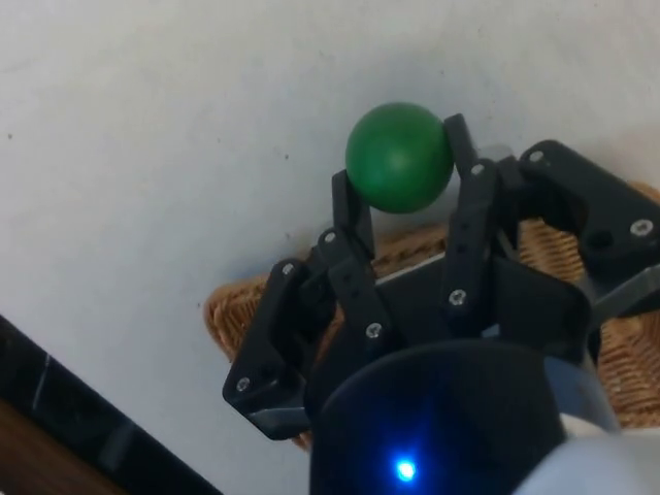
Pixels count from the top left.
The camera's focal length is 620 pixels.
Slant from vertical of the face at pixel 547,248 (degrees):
87
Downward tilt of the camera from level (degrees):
49
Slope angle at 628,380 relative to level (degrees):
67
